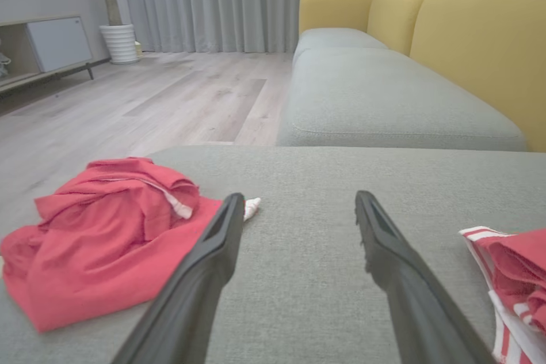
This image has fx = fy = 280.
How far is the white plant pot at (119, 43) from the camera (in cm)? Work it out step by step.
Real size ≈ 28.8 cm
Opposite edges: (106, 46), (134, 41)
Size in the image = √((134 - 106)² + (46 - 41)²) = 28 px
Distance = focal length × real size / size in the image = 280 × 28.8 / 28 = 288.0 cm
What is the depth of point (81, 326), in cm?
20.2
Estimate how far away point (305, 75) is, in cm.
98.9
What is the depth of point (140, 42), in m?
3.572
